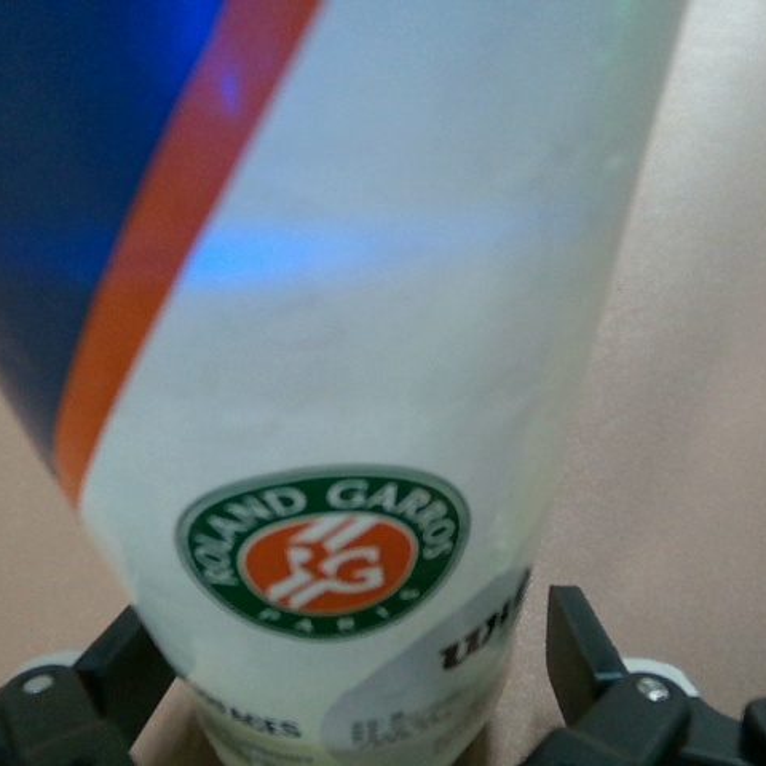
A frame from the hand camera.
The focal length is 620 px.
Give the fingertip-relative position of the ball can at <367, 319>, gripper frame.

right by 7 mm, up by 78 mm, back by 101 mm

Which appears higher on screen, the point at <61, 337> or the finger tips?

the point at <61, 337>

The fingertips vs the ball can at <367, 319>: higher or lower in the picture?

lower

